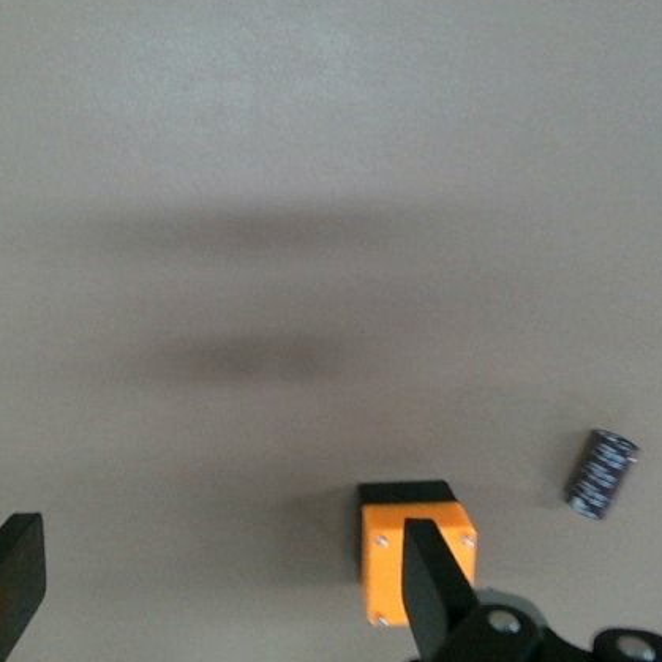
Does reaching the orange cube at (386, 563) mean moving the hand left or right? right
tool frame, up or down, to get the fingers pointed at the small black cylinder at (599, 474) down
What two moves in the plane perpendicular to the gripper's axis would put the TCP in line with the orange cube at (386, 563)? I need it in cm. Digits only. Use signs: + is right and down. (9.5, 14.7)
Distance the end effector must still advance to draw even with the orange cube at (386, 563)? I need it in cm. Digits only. 24.6
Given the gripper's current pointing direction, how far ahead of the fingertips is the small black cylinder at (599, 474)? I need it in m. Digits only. 0.276
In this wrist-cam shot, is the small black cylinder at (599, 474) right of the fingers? yes
